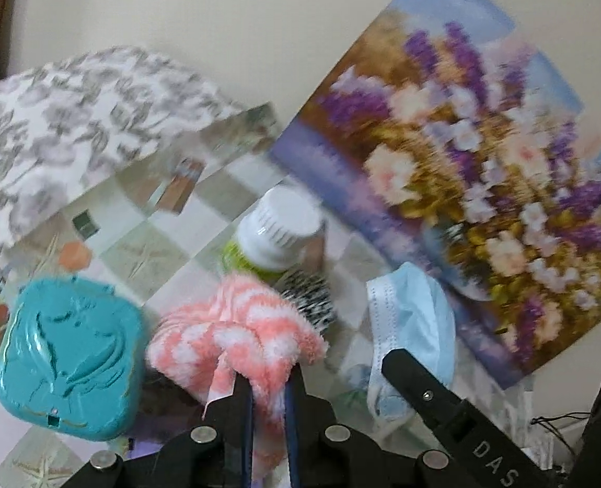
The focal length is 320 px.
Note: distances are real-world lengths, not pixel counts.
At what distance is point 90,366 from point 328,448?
12.4cm

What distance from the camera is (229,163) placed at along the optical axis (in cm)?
40.4

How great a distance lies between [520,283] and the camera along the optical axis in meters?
0.409

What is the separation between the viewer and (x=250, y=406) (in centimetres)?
8.2

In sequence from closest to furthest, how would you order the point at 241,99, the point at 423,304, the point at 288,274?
the point at 423,304
the point at 288,274
the point at 241,99

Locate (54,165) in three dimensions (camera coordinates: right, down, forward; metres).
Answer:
(-0.258, -0.096, 0.264)

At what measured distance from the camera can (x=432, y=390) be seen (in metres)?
0.124

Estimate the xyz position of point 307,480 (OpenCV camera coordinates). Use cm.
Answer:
(0.3, 5.2, 5.7)

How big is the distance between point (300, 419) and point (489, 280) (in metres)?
0.451

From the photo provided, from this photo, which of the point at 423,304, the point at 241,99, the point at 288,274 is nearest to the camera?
the point at 423,304

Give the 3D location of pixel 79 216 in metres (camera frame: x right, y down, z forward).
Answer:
(-0.200, -0.032, 0.243)

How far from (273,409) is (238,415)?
21mm

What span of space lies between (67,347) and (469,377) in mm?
521

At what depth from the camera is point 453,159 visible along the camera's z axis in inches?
15.11

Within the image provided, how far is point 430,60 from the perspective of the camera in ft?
1.120

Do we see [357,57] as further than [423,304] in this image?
Yes

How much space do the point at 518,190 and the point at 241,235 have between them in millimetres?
374

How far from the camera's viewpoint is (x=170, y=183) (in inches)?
12.95

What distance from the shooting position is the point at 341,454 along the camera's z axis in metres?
0.063

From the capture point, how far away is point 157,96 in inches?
16.43

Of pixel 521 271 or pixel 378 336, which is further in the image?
pixel 521 271

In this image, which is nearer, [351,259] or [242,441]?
[242,441]

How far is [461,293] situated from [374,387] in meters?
0.349
